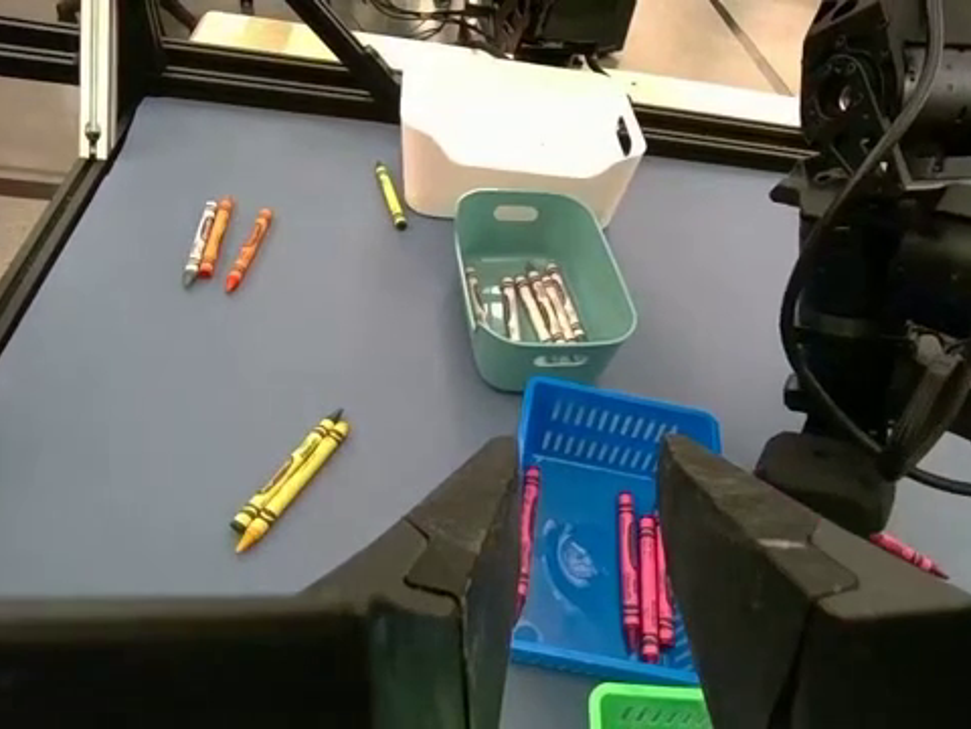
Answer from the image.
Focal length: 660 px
the yellow crayon near <330, 444> horizontal side vs hand - Left.
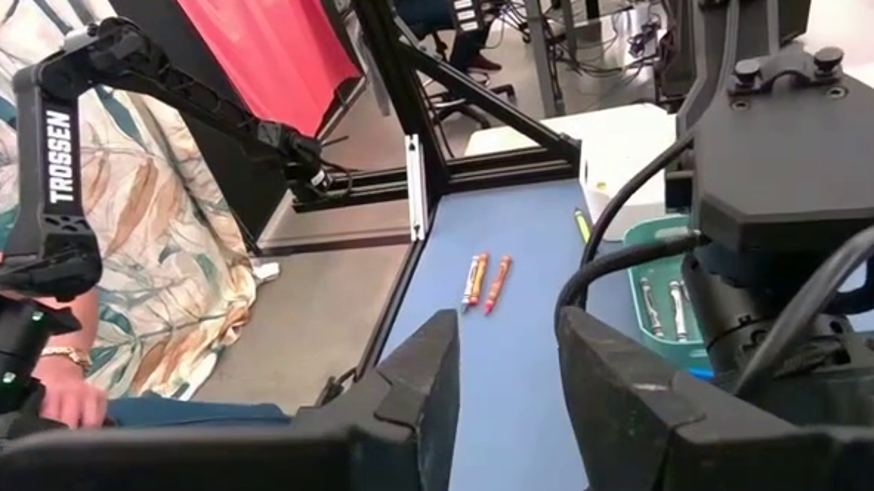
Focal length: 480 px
the teal tray near <686, 354> horizontal side vs hand - Right.
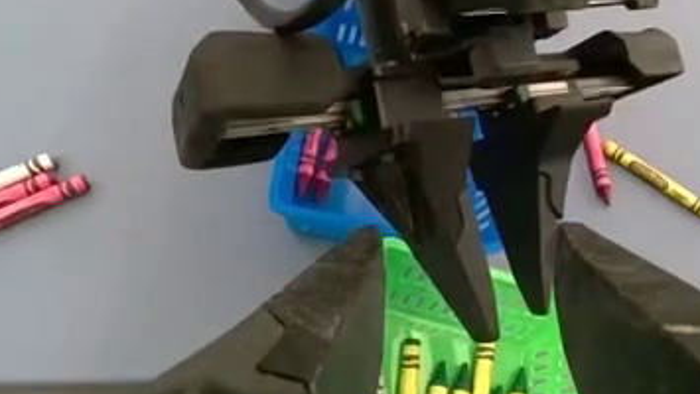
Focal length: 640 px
the yellow crayon near <639, 168> horizontal side vs hand - Right.
